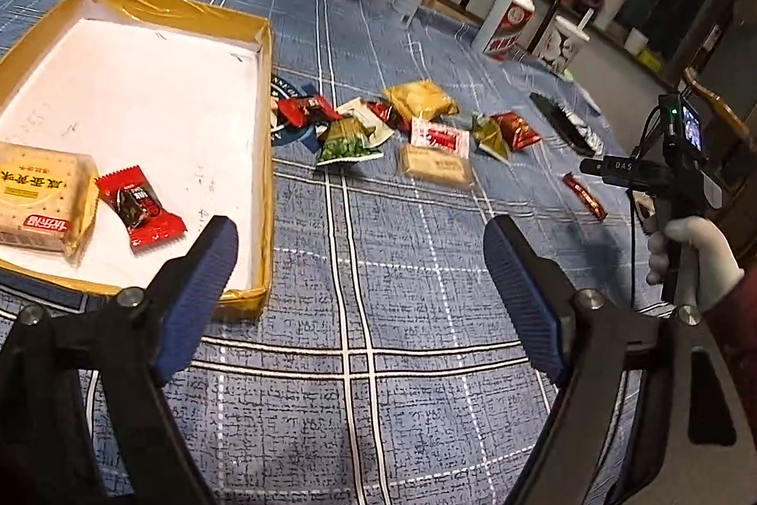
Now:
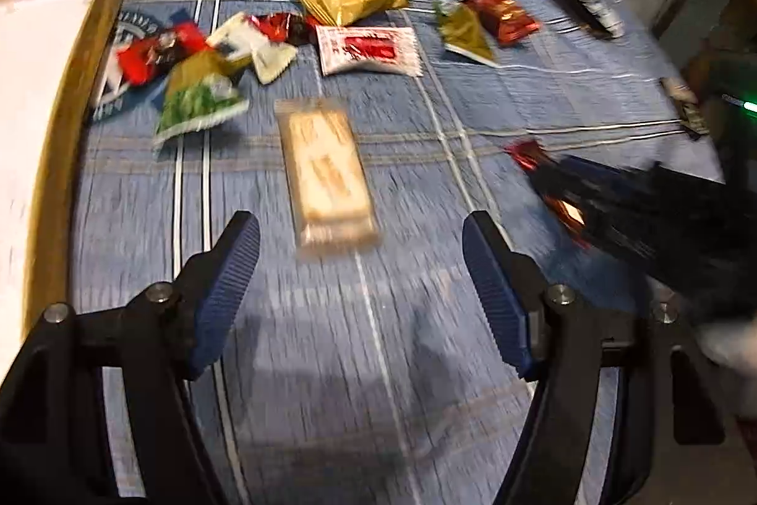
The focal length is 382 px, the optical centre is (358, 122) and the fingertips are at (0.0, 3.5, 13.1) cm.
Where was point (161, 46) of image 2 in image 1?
[310, 106]
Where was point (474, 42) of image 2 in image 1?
[496, 145]
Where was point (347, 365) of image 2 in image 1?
[428, 305]
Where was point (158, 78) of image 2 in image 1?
[306, 127]
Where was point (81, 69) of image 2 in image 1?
[266, 106]
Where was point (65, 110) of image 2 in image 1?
[265, 130]
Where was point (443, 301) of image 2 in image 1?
[478, 283]
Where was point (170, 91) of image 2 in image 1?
[330, 136]
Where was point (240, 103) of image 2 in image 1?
[377, 153]
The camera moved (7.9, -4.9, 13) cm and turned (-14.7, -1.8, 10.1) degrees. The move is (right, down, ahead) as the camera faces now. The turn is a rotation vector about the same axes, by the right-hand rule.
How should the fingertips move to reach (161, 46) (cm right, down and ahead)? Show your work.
Same point in image 1: (310, 106)
Lens distortion: too large to triangulate
Estimated depth ≈ 21.2 cm
Right of the camera ≈ -12.3 cm
Down from the camera ≈ -4.7 cm
From the fingertips = (right, down, depth) − fingertips = (-12.3, -4.7, 21.2) − (0.0, 3.5, 13.1) = (-12.3, -8.2, 8.1) cm
Between the fingers? no
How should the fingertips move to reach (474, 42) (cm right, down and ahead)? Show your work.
Same point in image 1: (496, 145)
Lens distortion: too large to triangulate
Estimated depth ≈ 29.0 cm
Right of the camera ≈ 9.2 cm
Down from the camera ≈ -6.4 cm
From the fingertips = (right, down, depth) − fingertips = (9.2, -6.4, 29.0) − (0.0, 3.5, 13.1) = (9.2, -9.9, 15.9) cm
Between the fingers? no
